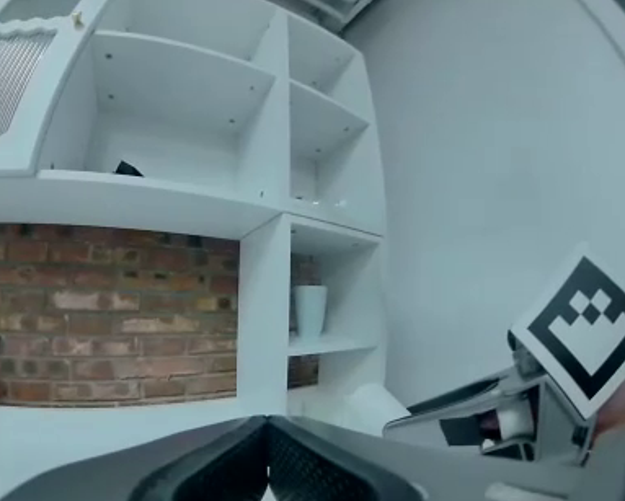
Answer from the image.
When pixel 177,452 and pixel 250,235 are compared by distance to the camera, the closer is pixel 177,452.
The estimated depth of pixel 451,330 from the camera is 76.3 cm.
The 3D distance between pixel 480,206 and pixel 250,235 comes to 73.1 cm.
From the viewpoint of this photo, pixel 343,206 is 59.4 cm away.
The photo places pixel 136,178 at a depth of 31.1 cm.
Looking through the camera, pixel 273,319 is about 43.9 cm away.
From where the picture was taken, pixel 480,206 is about 76.3 cm away.
